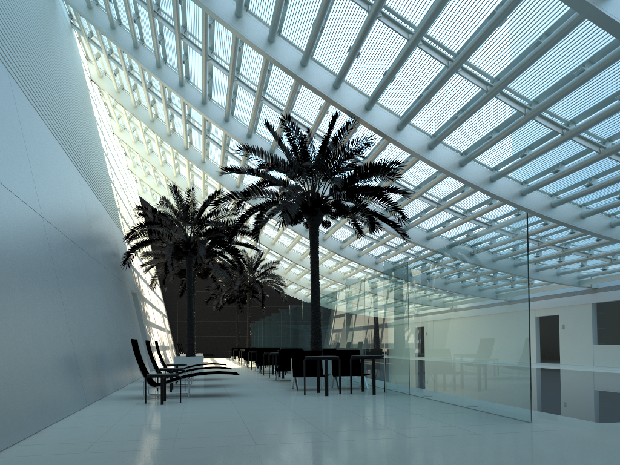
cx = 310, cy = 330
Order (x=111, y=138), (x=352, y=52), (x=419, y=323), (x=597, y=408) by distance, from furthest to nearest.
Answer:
(x=111, y=138) > (x=352, y=52) > (x=419, y=323) > (x=597, y=408)

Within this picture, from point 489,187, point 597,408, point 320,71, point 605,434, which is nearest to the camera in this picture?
point 605,434

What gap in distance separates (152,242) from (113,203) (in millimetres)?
4462

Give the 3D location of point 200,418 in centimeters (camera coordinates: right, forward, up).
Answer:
(-151, 731, -122)

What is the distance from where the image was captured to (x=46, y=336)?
751 cm

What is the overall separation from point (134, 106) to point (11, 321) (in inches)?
822

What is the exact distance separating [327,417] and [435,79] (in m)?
8.52

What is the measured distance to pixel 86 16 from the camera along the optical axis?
17926mm

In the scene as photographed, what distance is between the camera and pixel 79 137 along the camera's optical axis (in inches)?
615

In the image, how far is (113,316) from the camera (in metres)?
14.2

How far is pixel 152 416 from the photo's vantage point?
25.0ft

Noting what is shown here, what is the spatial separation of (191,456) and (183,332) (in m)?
38.7

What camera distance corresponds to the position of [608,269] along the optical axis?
2003 centimetres

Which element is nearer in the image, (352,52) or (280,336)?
(352,52)

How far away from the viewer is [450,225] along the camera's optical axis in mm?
18235

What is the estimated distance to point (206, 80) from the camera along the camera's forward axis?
55.7ft

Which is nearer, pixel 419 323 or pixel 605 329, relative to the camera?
pixel 419 323

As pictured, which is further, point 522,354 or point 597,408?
point 597,408

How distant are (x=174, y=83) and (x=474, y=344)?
1550 centimetres

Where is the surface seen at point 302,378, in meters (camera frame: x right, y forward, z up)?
(-0.18, 12.90, -1.17)

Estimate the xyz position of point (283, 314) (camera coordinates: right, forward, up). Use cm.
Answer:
(-124, 2433, 75)

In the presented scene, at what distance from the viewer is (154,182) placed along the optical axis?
35.9 metres

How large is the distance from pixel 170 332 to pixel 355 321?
30.4m
